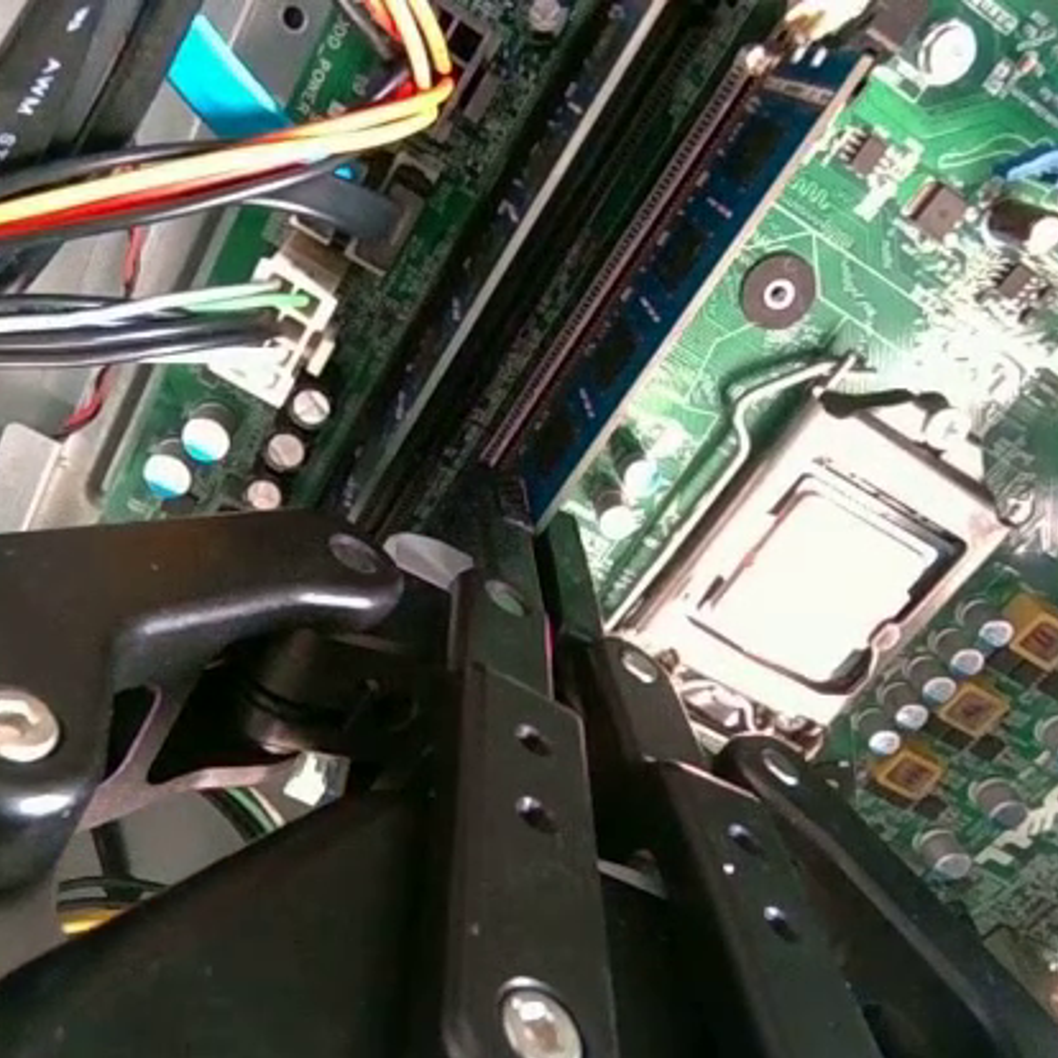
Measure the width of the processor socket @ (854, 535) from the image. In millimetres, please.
I'd put it at 55 millimetres.

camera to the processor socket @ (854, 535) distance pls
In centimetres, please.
I'd estimate 17.6 centimetres.

